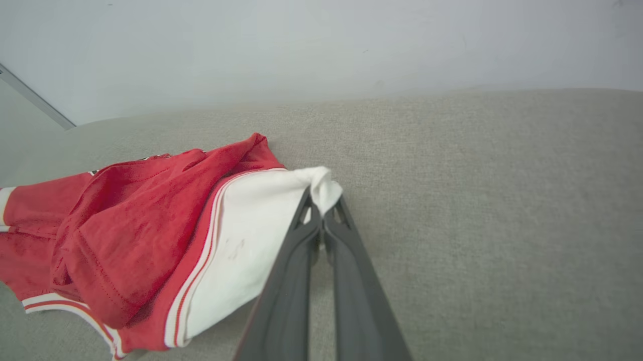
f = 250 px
Give the depth of pixel (523, 209) relative to the camera.
A: 12.4cm B: 17.7cm
B: 17.7cm

What is the depth value of pixel (522, 213)?
A: 141.8cm B: 35.2cm C: 70.6cm D: 17.5cm
D: 17.5cm

What distance is there between pixel (274, 18) and pixel (522, 213)?
A: 28.1cm B: 17.4cm C: 45.5cm
C: 45.5cm

Of pixel (94, 49) and pixel (274, 18), is the latter farther from the camera?
A: Yes B: No
B: No

Pixel (74, 147) and pixel (350, 117): which one is nearer to the camera?
A: pixel (350, 117) B: pixel (74, 147)
A: pixel (350, 117)

